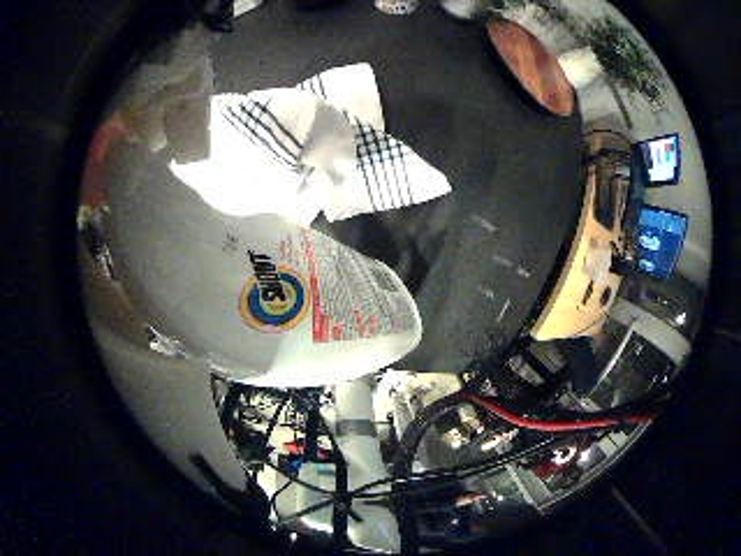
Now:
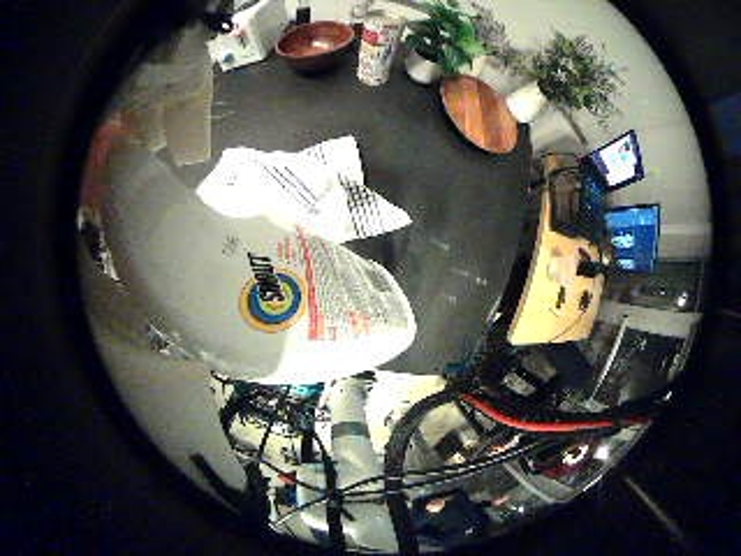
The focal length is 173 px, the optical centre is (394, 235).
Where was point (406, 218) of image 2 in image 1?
[443, 184]
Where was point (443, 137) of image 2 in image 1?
[492, 83]
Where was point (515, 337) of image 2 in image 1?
[540, 331]
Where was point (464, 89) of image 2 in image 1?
[513, 34]
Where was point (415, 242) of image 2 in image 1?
[450, 216]
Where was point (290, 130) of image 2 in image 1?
[285, 68]
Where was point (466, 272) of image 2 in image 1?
[509, 259]
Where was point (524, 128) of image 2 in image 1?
[576, 95]
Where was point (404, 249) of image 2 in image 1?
[434, 225]
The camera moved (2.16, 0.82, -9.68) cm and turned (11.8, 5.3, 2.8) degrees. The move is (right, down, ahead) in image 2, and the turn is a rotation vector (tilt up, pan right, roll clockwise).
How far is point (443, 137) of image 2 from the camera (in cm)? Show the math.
Match in image 1: (492, 83)
Lens distortion: too large to triangulate
Depth ≈ 37.5 cm
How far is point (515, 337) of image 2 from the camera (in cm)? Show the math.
Match in image 1: (540, 331)
Lens distortion: too large to triangulate
Depth ≈ 45.0 cm
